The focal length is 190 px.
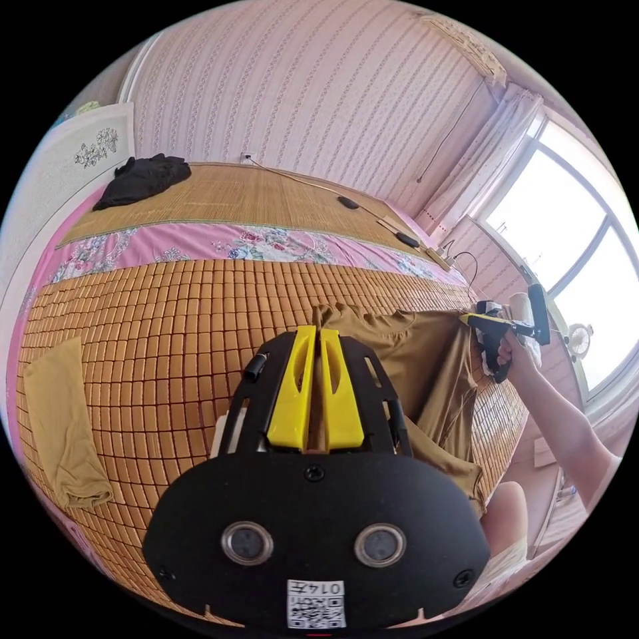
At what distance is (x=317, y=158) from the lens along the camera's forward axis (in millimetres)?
991

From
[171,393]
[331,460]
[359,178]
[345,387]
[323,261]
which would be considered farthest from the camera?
[359,178]

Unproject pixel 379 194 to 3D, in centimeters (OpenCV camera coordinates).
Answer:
(49.1, -113.4, 134.2)

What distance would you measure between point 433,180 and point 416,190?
0.727 feet

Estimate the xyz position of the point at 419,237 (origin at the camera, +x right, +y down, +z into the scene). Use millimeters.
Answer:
(639, -577, 1062)

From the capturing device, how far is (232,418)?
0.210 ft

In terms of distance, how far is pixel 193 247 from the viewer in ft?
1.212

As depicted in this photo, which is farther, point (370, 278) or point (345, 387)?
point (370, 278)

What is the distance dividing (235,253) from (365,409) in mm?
457

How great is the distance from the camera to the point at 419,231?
1.162m

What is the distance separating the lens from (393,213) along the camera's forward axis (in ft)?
3.896

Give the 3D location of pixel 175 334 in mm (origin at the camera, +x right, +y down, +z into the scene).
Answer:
(-246, 15, 255)

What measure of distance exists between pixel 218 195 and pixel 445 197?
1862 millimetres

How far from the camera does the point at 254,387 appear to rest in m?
0.077

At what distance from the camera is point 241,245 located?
1.422ft

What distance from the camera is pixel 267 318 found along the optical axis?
1.126 feet

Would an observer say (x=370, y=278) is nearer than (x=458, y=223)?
Yes

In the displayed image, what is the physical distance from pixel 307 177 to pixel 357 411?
140.8 centimetres

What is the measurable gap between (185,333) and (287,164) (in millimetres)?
1316

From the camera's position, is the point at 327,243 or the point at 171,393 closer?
the point at 171,393

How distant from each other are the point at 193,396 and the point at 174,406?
33 millimetres

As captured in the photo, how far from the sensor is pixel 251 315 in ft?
1.092

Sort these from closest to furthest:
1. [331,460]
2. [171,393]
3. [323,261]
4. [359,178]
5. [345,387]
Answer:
[331,460] → [345,387] → [171,393] → [323,261] → [359,178]
